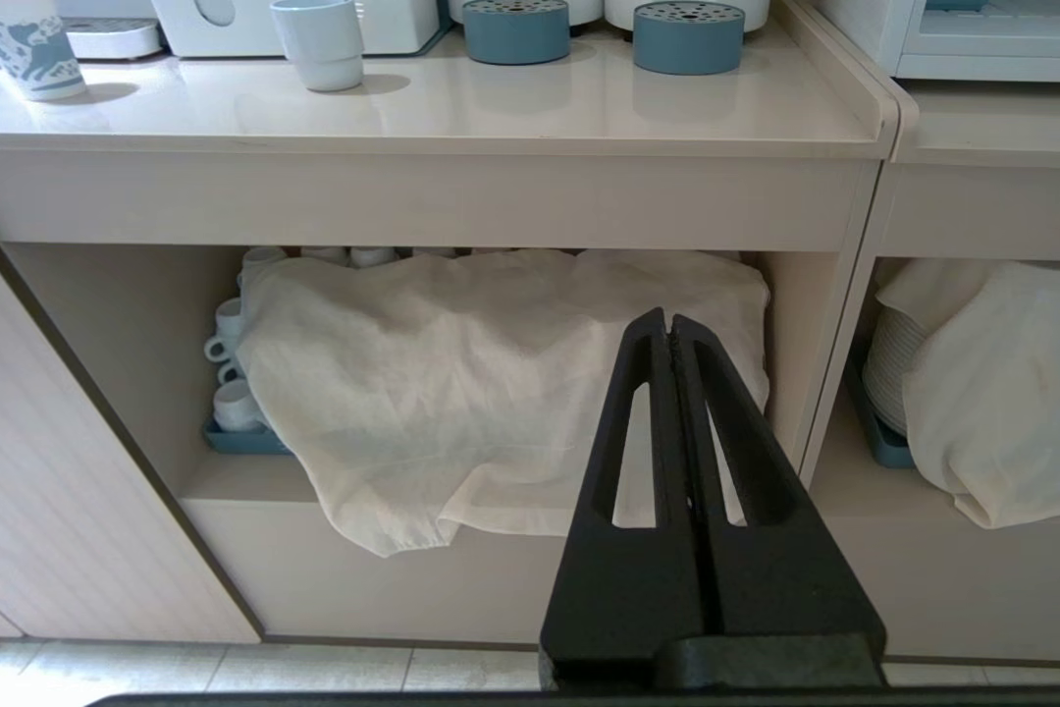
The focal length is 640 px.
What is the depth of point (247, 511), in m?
0.875
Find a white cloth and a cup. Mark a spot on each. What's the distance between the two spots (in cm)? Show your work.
White cloth: pixel (427, 361), depth: about 82.9 cm
Cup: pixel (322, 52), depth: about 60.5 cm
Gap across the image: about 29.8 cm
Depth gap = 82.9 - 60.5 = 22.4 cm
Distance = sqrt(gap across the image^2 + depth gap^2) = sqrt(29.8^2 + 22.4^2) = 37.3 cm
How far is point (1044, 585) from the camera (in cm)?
92.1
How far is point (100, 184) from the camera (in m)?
0.569
